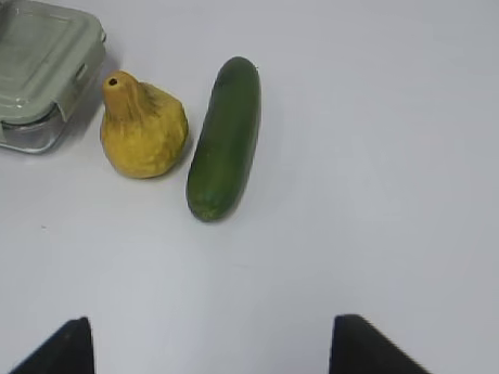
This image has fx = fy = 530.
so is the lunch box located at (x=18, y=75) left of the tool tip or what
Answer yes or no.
Yes
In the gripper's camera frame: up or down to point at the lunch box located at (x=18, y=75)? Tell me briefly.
It has to go up to point at the lunch box located at (x=18, y=75).
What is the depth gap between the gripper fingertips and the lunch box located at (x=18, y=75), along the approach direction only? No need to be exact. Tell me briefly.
33 cm in the pointing direction.
